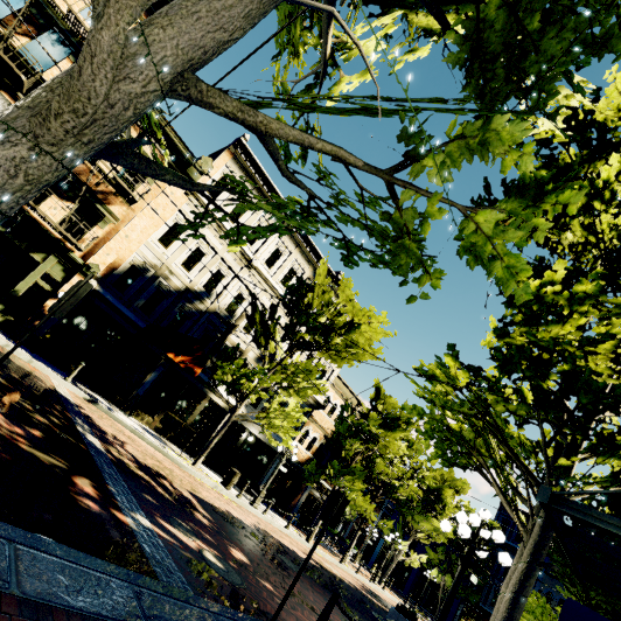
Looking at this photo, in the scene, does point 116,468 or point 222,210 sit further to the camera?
point 116,468

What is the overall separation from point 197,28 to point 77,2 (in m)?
19.0

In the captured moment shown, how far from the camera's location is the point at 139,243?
56.6ft

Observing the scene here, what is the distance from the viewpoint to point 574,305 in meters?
6.41

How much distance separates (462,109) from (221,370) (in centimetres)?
1471

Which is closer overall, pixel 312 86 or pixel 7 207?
pixel 7 207

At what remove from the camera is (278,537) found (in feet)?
50.0

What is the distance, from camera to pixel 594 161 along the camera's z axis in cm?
885

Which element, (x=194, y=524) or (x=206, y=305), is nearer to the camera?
(x=194, y=524)

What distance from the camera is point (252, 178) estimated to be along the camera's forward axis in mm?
20938

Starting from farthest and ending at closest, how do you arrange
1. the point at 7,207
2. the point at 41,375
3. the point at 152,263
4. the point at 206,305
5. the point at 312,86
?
the point at 206,305, the point at 152,263, the point at 41,375, the point at 312,86, the point at 7,207

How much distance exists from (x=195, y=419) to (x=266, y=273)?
9.13 metres

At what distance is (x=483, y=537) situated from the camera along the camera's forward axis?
793 centimetres

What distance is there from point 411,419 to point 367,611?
11111mm

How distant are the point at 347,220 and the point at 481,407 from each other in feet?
22.5

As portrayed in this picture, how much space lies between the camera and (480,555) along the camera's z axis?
26.9 ft

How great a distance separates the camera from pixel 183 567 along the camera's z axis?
534 centimetres

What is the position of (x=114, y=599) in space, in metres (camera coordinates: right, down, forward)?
(-1.74, 2.57, 3.17)

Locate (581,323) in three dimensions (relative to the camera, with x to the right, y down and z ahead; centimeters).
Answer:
(467, 25, 663)

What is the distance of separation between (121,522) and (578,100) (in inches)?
327

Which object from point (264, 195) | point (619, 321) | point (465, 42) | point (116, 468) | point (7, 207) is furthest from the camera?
point (264, 195)

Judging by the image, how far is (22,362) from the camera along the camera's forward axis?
1193 cm

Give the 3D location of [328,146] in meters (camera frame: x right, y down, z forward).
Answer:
(0.10, -0.91, 2.11)
